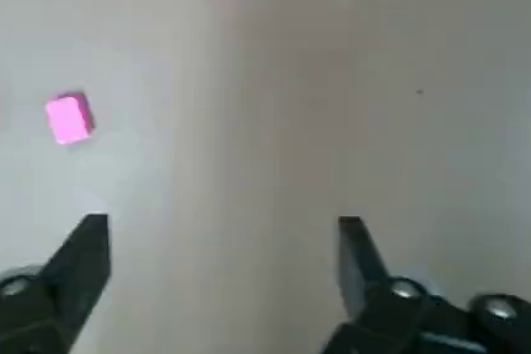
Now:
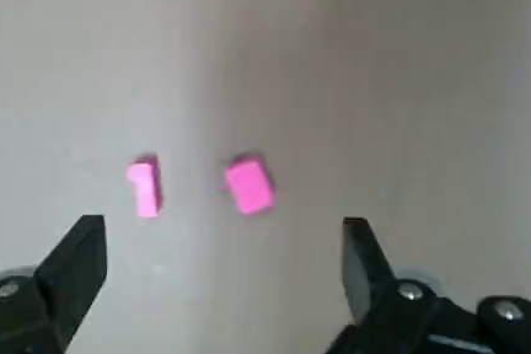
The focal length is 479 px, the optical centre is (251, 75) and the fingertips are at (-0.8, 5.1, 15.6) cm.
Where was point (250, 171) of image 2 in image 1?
[67, 105]
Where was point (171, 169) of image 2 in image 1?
out of view
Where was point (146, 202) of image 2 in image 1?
out of view
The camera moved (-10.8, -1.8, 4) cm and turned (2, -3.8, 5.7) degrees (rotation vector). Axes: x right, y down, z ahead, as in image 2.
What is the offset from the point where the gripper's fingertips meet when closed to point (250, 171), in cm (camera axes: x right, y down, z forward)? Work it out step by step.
Same point in image 1: (67, 105)
Lens distortion: small
With the camera's turn undone = (67, 105) rotated by (-2, 3.8, -5.7) degrees = (107, 137)
Disparity in x = 107 − 250 = -143 px
Pixels from centre = 107 − 251 = -144 px
Depth = (focal length × move right − pixels from centre × move ahead) ÷ disparity = (479 × (-10.8) − (-144) × 4) ÷ (-143) = (-5173.2 − (-576)) ÷ (-143) = -4597.2 ÷ (-143) = 32.1 cm
Right of the camera = (x − centre x) × depth ÷ focal length = (250 − 251) × 32.1 ÷ 479 = -0.1 cm
Down from the camera = (y − centre y) × depth ÷ focal length = (171 − 75) × 32.1 ÷ 479 = 6.4 cm
From the fingertips = (right, down, depth) − fingertips = (-0.1, 6.4, 32.1) − (-0.8, 5.1, 15.6) = (0.7, 1.3, 16.5) cm
If I closed now, would that point be between the fingertips? no
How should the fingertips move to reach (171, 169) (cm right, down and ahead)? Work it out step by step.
Same point in image 1: out of view, so can't triangulate
Depth by eye ≈ 32.8 cm
Right of the camera = (x − centre x) × depth ÷ focal length = (171 − 251) × 32.8 ÷ 479 = -5.5 cm
Down from the camera = (y − centre y) × depth ÷ focal length = (169 − 75) × 32.8 ÷ 479 = 6.4 cm
From the fingertips = (right, down, depth) − fingertips = (-5.5, 6.4, 32.8) − (-0.8, 5.1, 15.6) = (-4.7, 1.3, 17.2) cm
If I closed now, would that point be between the fingertips? no
